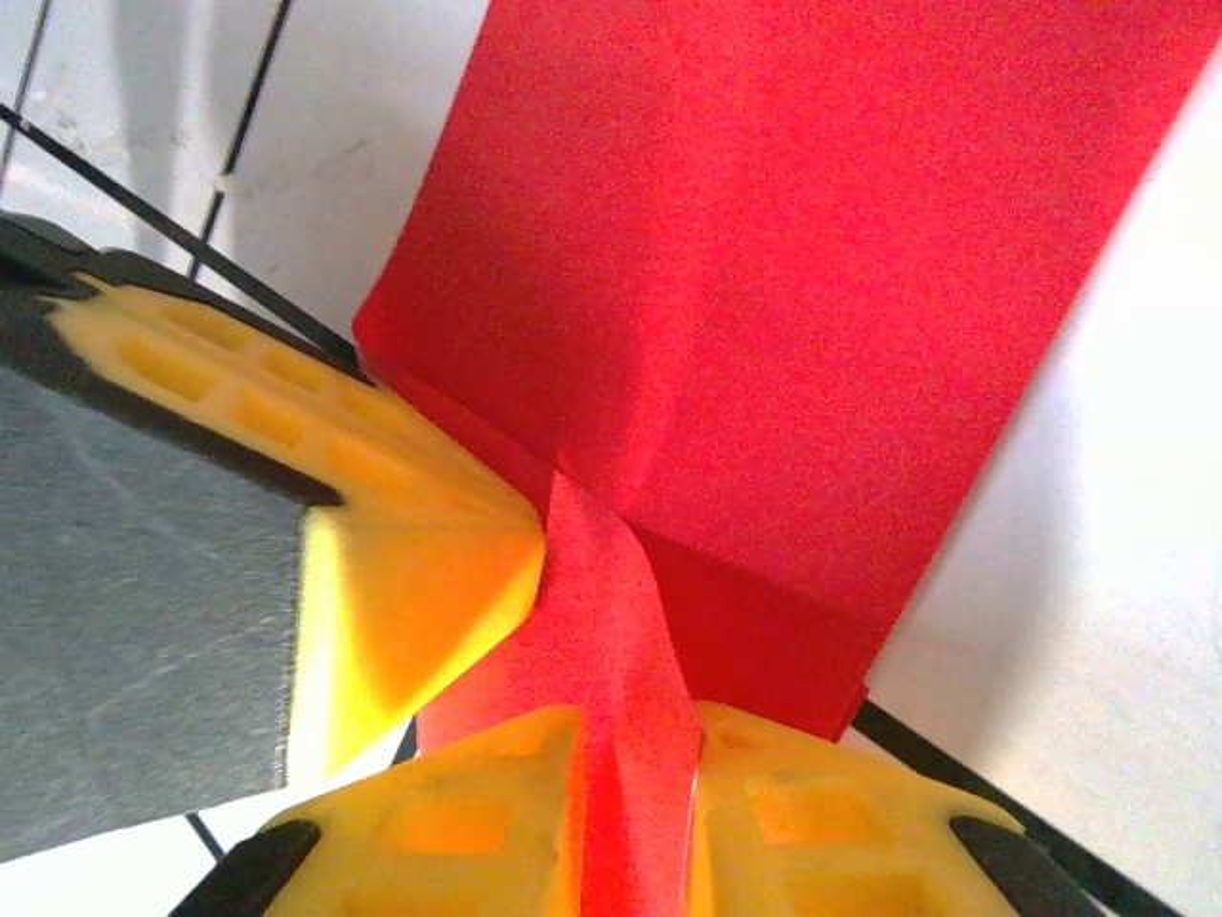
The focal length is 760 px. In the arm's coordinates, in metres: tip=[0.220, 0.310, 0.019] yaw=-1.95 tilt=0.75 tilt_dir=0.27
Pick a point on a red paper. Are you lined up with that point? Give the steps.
Red paper: pixel (802, 287)
Where the gripper would land if lowered vertically: (649, 734)
Offset right in the image ≈ 0.023 m
Offset up in the image ≈ 0.055 m
Image right, in the arm's axes = (cos(yaw), sin(yaw)) = (cos(-1.95), sin(-1.95)) = (-0.370, -0.929)
Image up, in the arm's axes = (-sin(yaw), cos(yaw)) = (0.929, -0.370)
Move = offset right × image right + offset up × image up = 0.023 × (-0.370, -0.929) + 0.055 × (0.929, -0.370) = (0.043, -0.042) m
Goal = tip + move = (0.220, 0.310) + (0.043, -0.042) = (0.263, 0.268) m
Length of the move = √(0.043² + (-0.042)²) = 0.060 m
Lined up (within 0.02 m)? 0.060 ≥ 0.02, so no
